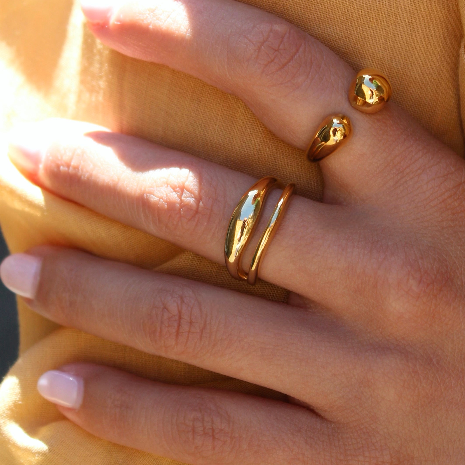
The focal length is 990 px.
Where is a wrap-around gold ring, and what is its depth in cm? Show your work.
Pixel: (248, 225)
Edge pixels: (232, 275), (272, 177)
Apparent size = √((272 − 232)² + (275 − 177)²) = 106 px
True size ≈ 2.0 cm
Depth = focal length × true size / apparent size = 990 × 2.0 / 106 = 18.7 cm
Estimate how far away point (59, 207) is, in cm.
20.3
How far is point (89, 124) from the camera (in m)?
0.207
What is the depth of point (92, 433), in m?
0.196
